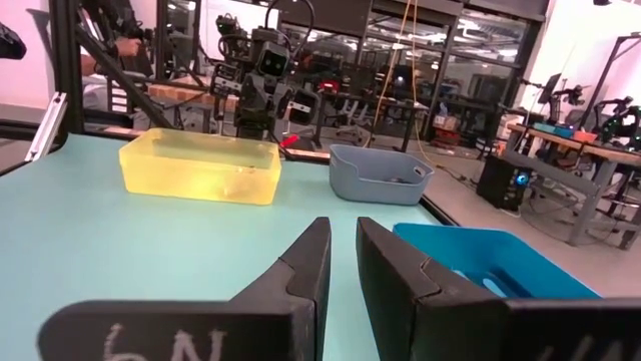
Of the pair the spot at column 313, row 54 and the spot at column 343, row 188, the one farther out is the spot at column 313, row 54.
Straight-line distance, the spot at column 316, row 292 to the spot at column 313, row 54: 4.74m.
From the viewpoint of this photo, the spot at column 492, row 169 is 3.51m away.
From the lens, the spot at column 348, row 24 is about 4.61m away.
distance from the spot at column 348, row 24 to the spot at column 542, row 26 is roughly 2.62m
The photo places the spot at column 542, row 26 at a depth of 4.35m.
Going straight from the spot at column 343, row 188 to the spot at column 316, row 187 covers 0.07m.
